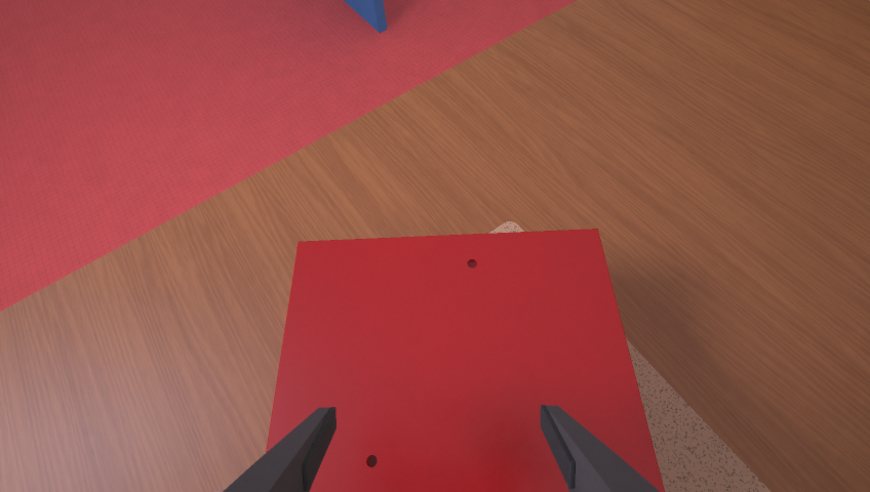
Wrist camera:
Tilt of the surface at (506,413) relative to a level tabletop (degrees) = 0°
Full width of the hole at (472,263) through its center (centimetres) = 0.6 centimetres
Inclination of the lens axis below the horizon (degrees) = 63°
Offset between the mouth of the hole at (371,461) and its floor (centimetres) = 0.5 centimetres
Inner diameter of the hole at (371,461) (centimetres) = 0.5 centimetres
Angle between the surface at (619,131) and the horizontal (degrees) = 0°
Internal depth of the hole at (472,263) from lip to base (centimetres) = 0.3 centimetres
